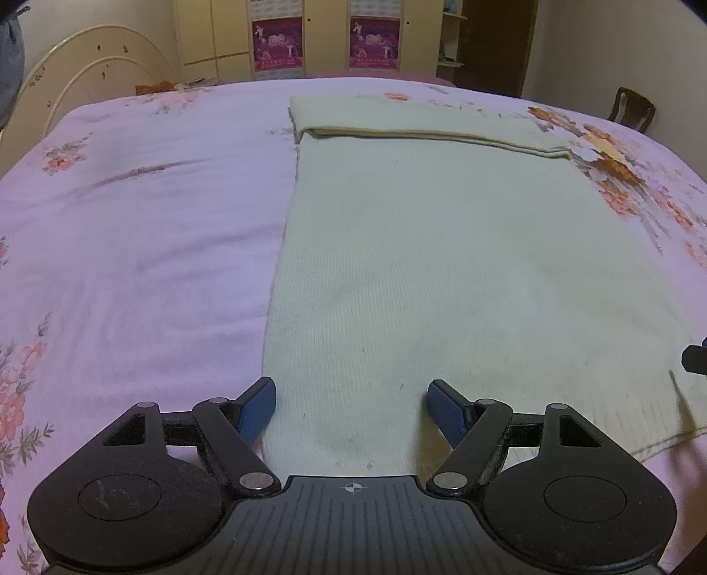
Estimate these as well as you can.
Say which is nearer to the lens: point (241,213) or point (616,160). point (241,213)
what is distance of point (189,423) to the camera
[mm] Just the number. 86
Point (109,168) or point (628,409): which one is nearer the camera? point (628,409)
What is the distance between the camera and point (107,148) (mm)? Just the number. 361
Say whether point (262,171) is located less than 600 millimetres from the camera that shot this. yes
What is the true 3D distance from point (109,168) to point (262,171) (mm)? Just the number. 236
